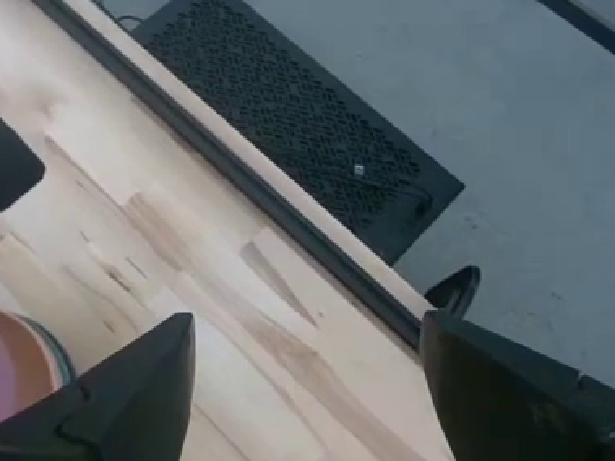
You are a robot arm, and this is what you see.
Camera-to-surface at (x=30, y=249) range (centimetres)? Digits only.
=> 48.8
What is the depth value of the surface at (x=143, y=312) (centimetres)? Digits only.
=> 48.4
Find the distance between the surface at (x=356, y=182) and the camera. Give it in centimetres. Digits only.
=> 85.6
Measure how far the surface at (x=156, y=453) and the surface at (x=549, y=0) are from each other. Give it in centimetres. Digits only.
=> 208.1
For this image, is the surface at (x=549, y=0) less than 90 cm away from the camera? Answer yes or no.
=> No
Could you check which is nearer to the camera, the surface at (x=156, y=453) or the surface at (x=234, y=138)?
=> surface at (x=156, y=453)
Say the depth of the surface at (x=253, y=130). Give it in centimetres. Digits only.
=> 86.8
